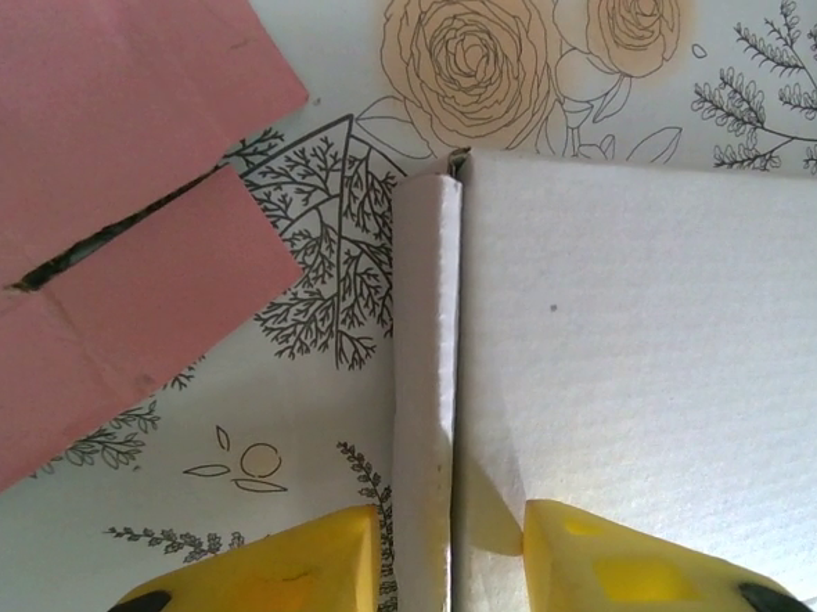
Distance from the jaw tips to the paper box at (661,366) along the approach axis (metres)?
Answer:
0.028 metres
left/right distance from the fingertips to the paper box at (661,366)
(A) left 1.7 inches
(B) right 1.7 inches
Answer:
B
